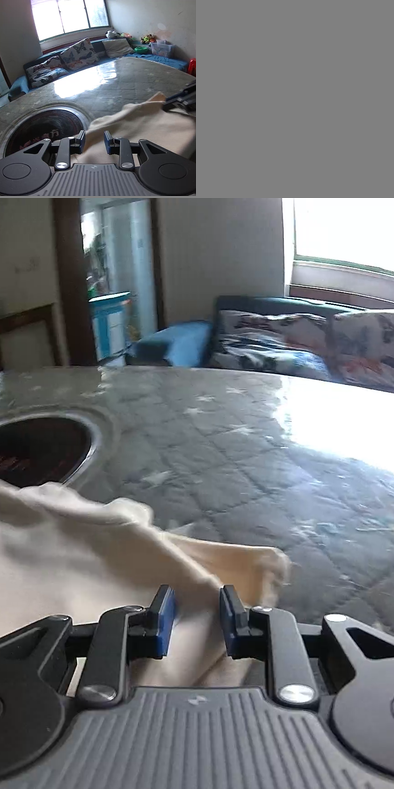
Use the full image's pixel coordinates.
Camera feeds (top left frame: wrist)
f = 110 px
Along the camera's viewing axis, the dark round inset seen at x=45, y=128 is 9.6 inches out.
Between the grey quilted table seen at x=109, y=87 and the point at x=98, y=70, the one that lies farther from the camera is the point at x=98, y=70.
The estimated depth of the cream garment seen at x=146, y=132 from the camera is 7.0 inches.
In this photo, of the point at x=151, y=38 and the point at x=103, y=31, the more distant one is the point at x=103, y=31.
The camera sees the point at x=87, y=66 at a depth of 67.9 inches.
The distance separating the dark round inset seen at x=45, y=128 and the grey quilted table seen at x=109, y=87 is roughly 8.7 inches.
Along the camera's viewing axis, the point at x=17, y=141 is 8.4 inches out.
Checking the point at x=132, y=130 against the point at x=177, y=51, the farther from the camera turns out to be the point at x=177, y=51.
